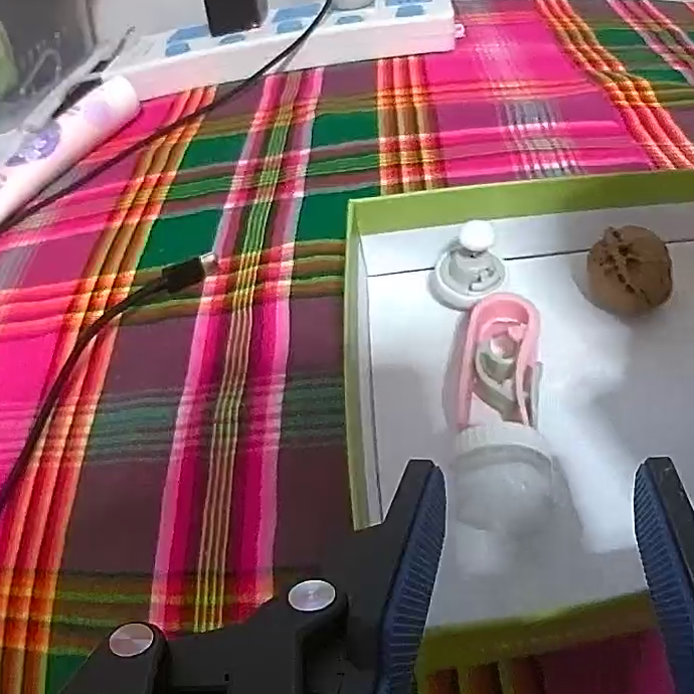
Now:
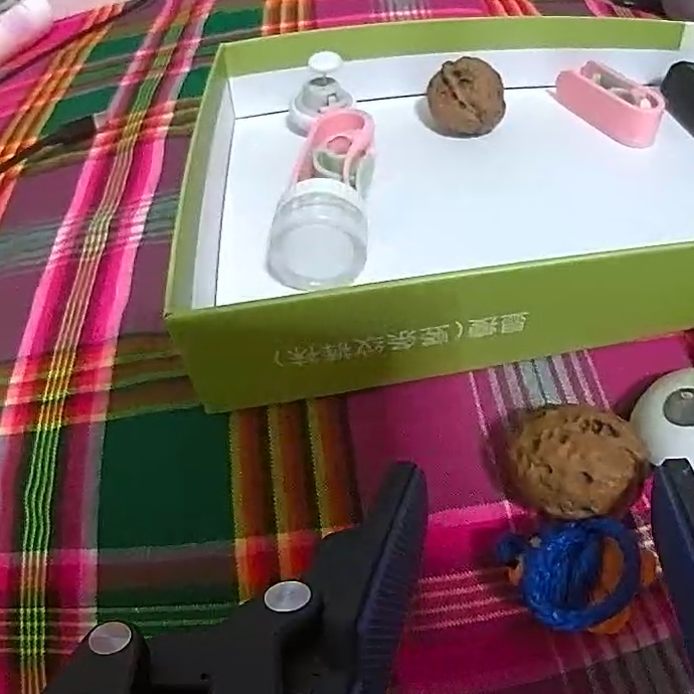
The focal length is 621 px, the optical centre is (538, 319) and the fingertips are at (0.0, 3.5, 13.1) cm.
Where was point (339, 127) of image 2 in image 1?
[499, 316]
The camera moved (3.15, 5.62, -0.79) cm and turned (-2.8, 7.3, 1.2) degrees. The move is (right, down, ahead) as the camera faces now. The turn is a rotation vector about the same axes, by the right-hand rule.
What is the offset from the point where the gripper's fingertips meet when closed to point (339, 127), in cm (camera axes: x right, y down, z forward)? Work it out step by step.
In image 1: (499, 316)
Lens distortion: too large to triangulate
Depth by eye ≈ 19.5 cm
Right of the camera ≈ -6.7 cm
Down from the camera ≈ -6.5 cm
Offset = (right, down, depth) - fingertips = (-6.7, -6.5, 19.5) - (0.0, 3.5, 13.1) = (-6.7, -10.0, 6.4) cm
Between the fingers? no
